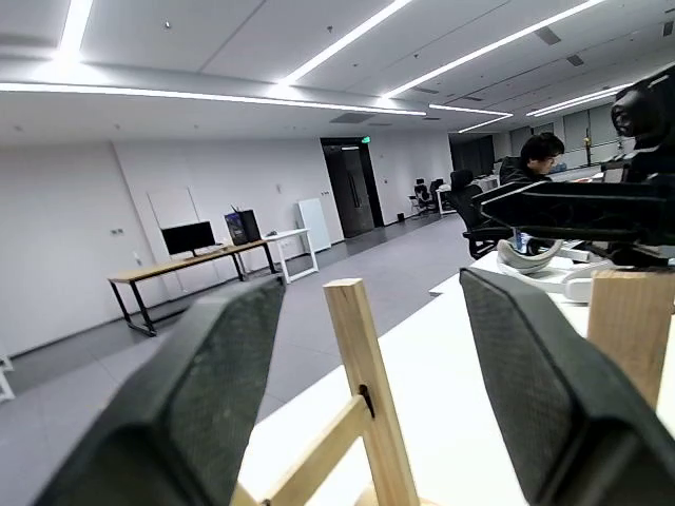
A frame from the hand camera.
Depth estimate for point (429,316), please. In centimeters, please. 70.8
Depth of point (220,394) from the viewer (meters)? 0.063
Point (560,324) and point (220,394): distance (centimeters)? 6.7
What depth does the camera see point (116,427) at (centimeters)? 4.7
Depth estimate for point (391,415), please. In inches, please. 7.9
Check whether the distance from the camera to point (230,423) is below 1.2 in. No.
